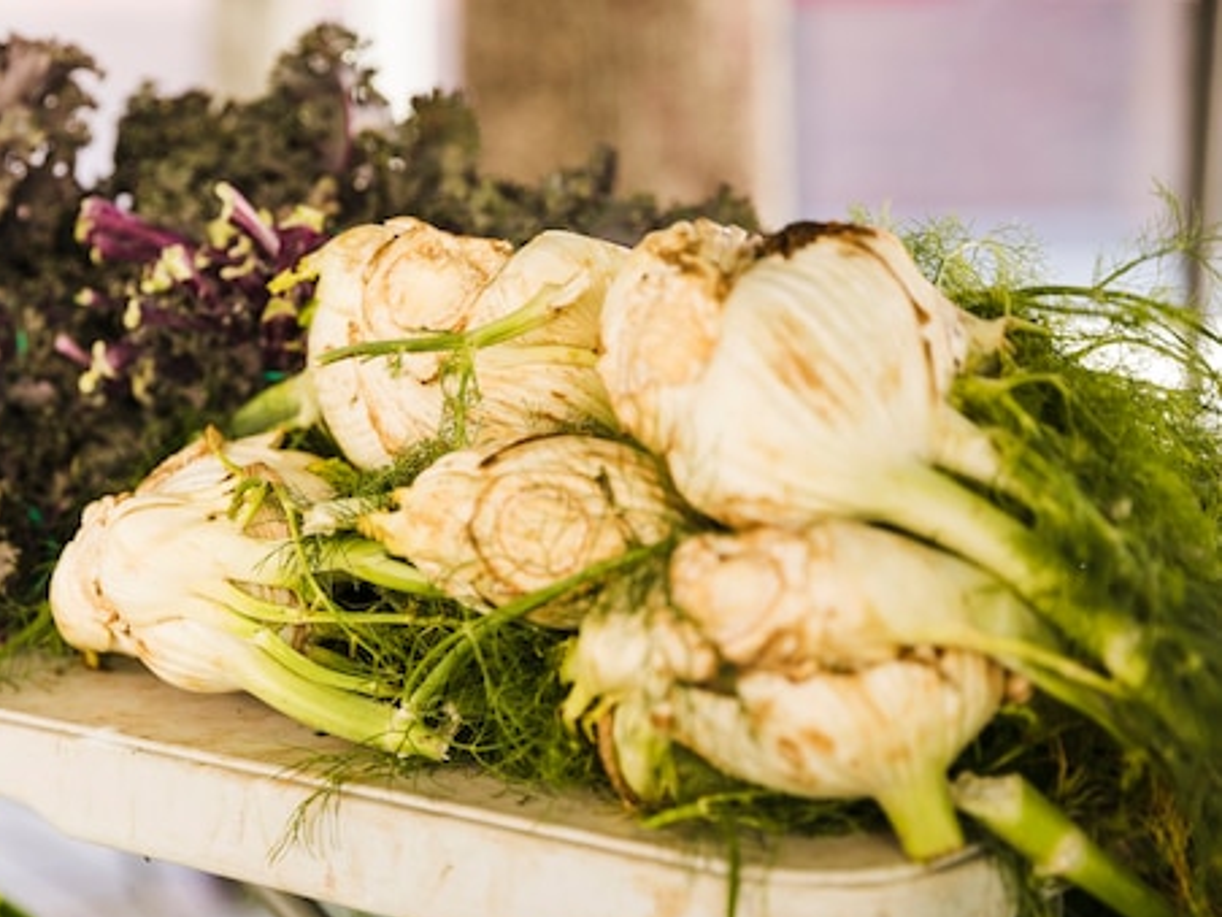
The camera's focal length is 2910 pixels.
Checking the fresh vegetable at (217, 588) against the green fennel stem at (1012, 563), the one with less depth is the green fennel stem.
